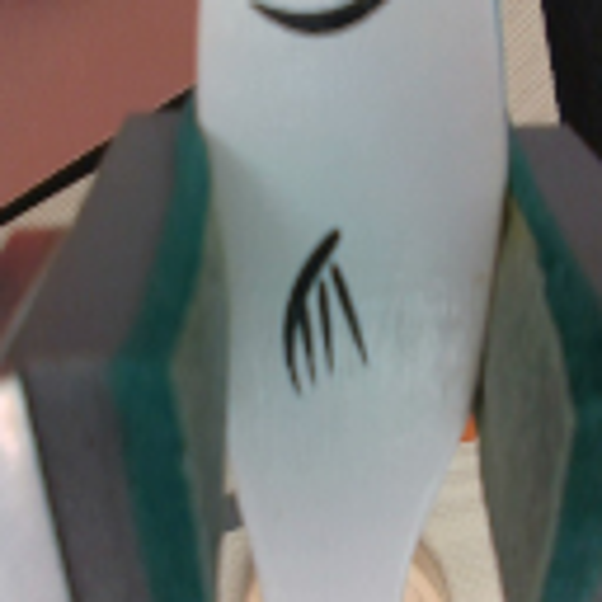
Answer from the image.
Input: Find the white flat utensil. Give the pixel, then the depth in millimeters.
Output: [355, 190], 73 mm
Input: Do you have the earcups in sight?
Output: no
